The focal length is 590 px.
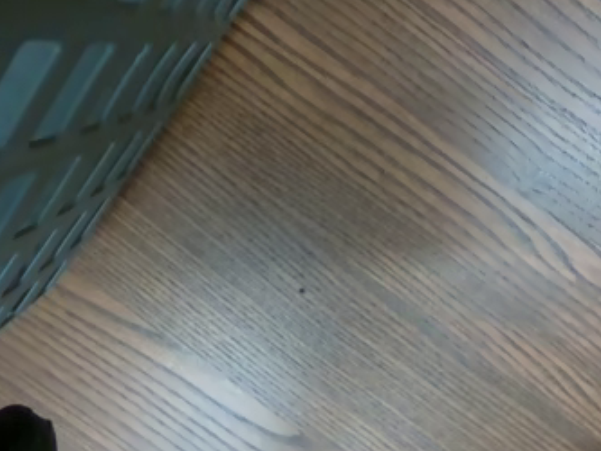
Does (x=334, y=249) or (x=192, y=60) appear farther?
(x=334, y=249)

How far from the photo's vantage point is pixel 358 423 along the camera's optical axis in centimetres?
29.6

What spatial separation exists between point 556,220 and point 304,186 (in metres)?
0.115

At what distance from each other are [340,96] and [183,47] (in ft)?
0.246

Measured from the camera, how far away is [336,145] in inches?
10.48

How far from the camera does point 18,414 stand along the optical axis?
0.301ft

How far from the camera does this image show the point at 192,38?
8.66 inches

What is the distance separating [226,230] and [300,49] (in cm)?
9.1

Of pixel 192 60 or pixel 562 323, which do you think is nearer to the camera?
pixel 192 60

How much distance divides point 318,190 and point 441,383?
112 mm

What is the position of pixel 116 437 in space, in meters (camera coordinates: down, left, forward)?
(0.117, 0.101, 0.326)

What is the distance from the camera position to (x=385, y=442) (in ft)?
0.971

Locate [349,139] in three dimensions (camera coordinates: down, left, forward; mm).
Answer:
(-39, -22, 265)

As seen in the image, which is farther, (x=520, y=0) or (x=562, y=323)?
(x=562, y=323)

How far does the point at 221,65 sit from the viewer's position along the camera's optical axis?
10.55 inches

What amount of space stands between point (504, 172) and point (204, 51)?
0.458 feet

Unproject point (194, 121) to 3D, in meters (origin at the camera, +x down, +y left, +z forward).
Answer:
(-0.048, 0.049, 0.276)

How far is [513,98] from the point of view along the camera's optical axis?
24.7cm

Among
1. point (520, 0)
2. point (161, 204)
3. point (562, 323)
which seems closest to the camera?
point (520, 0)

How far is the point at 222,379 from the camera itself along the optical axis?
30.5 cm

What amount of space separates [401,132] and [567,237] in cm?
8.8

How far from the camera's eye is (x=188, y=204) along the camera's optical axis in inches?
11.28

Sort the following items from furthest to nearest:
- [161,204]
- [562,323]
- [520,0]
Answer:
[161,204] → [562,323] → [520,0]
